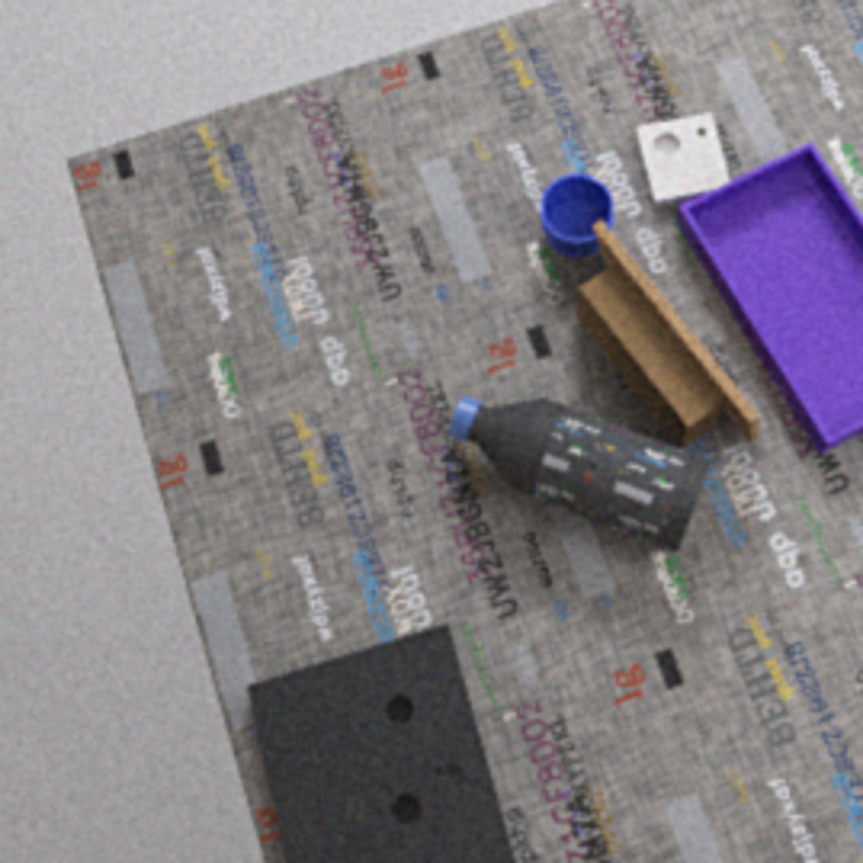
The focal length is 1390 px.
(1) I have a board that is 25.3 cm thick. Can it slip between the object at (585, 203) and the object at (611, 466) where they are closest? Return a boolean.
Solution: False
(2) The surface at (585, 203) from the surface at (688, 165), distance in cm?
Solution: 8.5 cm.
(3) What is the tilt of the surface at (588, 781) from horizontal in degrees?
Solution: 0 degrees.
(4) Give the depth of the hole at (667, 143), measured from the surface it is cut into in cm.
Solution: 0.8 cm.
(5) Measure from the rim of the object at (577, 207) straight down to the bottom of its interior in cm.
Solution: 3.6 cm.
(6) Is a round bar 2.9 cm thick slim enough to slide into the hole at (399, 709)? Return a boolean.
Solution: False
